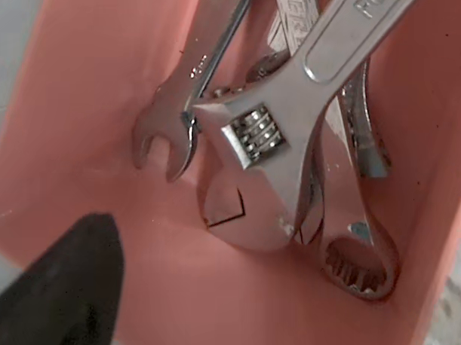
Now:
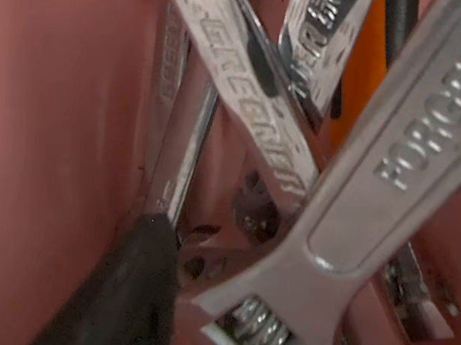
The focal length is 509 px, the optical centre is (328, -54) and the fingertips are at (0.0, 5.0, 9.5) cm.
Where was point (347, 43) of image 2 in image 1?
out of view
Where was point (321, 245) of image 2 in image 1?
[313, 61]
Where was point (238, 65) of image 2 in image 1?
out of view
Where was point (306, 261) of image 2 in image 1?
[302, 73]
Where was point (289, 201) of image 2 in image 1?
[296, 42]
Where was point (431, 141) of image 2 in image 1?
out of view
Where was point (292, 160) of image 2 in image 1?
[304, 9]
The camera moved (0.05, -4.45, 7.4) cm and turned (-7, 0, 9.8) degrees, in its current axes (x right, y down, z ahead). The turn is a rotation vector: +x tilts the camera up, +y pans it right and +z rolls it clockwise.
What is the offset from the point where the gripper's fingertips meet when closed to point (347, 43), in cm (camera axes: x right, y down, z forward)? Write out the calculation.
Match in image 1: out of view, so can't triangulate
Depth by eye ≈ 10.9 cm
Right of the camera ≈ 0.4 cm
Down from the camera ≈ 1.9 cm
From the fingertips = (right, down, depth) - fingertips = (0.4, 1.9, 10.9) - (0.0, 5.0, 9.5) = (0.4, -3.1, 1.4) cm
Is that point where the fingertips would close? no
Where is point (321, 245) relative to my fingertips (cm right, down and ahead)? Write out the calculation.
Match in image 1: (313, 61)
Lens distortion: small
With the camera's turn undone = (313, 61) rotated by (7, 0, -9.8) degrees = (327, -2)
Disparity in y = -2 - 245 = -247 px
Pixels from centre = -2 - (-54) = 52 px
Depth = (focal length × move down - pixels from centre × move ahead) / disparity = (509 × (-4.45) - 52 × 7.4) / (-247) = (-2265.05 - 384.8) / (-247) = -2649.85 / (-247) = 10.7 cm
Right of the camera ≈ -0.1 cm
Down from the camera ≈ 5.8 cm
From the fingertips = (right, down, depth) - fingertips = (-0.1, 5.8, 10.7) - (0.0, 5.0, 9.5) = (-0.1, 0.8, 1.2) cm
Is that point where the fingertips would close? maybe
